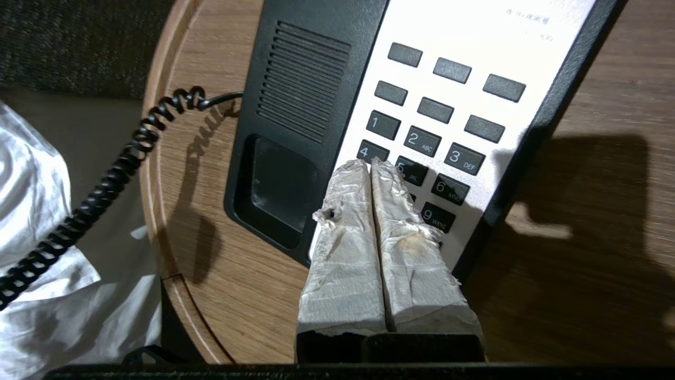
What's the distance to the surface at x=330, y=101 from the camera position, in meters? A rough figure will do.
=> 0.17 m.
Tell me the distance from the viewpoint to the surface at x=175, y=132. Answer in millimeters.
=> 262 mm.
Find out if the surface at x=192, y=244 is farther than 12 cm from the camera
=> Yes.
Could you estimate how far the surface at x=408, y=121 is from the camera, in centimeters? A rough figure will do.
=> 15 cm.
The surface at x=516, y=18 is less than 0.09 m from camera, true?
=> No.
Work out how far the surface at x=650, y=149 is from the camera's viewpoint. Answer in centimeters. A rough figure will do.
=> 15 cm.
